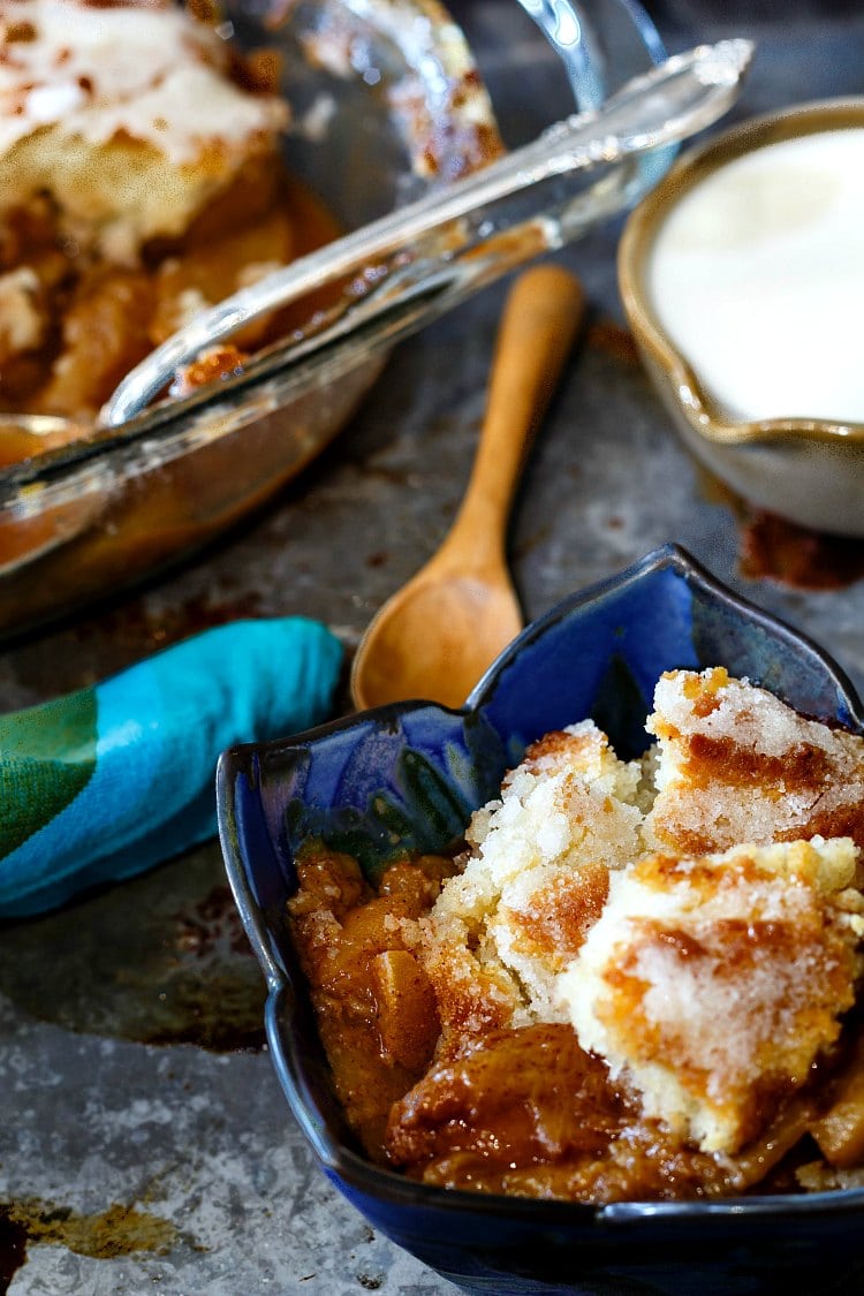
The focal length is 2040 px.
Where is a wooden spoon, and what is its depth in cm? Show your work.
Position in the image: (471, 552)
Opposite edges: (414, 696), (561, 268)
Size in the image = √((561 - 414)² + (696 - 268)²) = 453 px
Actual size ≈ 11.1 cm
Depth = focal length · actual size / size in the image = 2040 · 11.1 / 453 = 50.0 cm
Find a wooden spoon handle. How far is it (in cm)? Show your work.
Position in the image: (517, 398)
Opposite edges: (470, 551), (555, 266)
Size in the image = √((555 - 470)² + (551 - 266)²) = 297 px
Actual size ≈ 7.9 cm
Depth = focal length · actual size / size in the image = 2040 · 7.9 / 297 = 54.3 cm
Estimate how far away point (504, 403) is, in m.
0.535
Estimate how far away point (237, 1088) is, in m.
0.435
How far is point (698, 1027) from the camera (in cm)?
35.6
